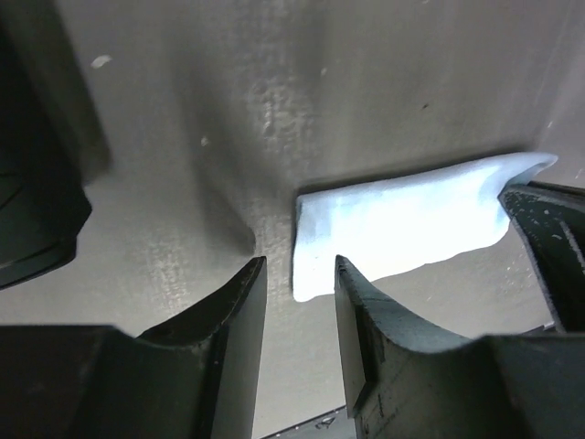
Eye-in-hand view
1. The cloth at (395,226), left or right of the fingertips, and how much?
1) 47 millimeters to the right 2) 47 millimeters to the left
1
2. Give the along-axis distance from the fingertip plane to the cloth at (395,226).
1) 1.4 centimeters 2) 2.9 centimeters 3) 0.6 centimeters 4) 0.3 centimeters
2
